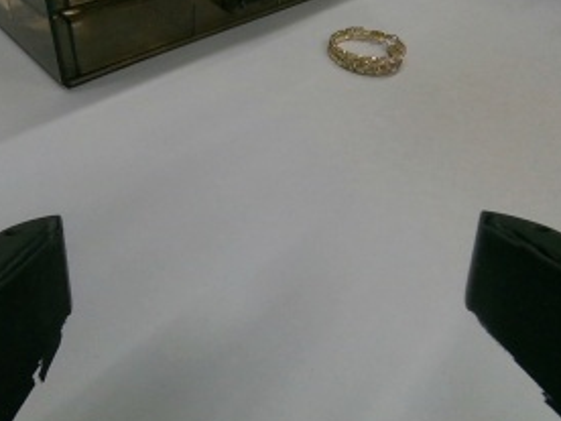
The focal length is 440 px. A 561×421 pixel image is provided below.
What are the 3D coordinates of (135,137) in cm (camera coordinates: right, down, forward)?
(-6.5, -3.3, 19.0)

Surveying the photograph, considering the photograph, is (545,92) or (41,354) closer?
(41,354)

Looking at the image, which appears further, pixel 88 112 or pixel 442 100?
pixel 442 100

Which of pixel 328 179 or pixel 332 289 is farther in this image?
pixel 328 179

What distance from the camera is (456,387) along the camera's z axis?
0.475ft

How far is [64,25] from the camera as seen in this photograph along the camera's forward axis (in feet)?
0.590

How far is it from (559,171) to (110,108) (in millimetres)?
216

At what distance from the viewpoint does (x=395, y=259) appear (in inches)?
6.83

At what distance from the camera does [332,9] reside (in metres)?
0.307

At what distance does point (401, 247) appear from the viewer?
17.8 cm

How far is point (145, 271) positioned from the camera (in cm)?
14.8

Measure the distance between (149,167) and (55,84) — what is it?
74mm

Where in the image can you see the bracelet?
[368,49]

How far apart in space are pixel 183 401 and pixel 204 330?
0.023 meters

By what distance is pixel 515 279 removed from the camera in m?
0.083

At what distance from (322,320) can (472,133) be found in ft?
0.467

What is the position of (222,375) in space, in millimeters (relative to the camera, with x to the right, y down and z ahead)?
(-18, 49, 131)

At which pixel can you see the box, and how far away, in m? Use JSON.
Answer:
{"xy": [127, 9], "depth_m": 0.201}

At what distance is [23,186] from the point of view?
16.1cm
